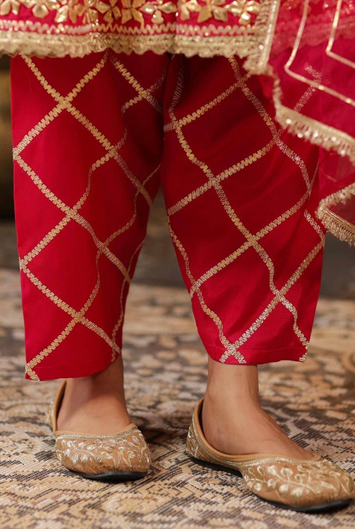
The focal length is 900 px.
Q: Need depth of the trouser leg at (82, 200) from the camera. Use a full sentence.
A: In this image, the depth of the trouser leg at (82, 200) is roughly 46.4 inches.
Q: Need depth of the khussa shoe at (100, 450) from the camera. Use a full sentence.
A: In this image, the depth of the khussa shoe at (100, 450) is roughly 47.0 inches.
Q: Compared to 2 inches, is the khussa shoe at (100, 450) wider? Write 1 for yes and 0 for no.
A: 1
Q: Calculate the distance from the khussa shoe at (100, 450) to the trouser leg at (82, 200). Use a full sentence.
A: A straight line from the khussa shoe at (100, 450) to the trouser leg at (82, 200) would be 13.0 inches long.
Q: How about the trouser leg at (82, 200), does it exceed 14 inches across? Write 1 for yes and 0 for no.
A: 0
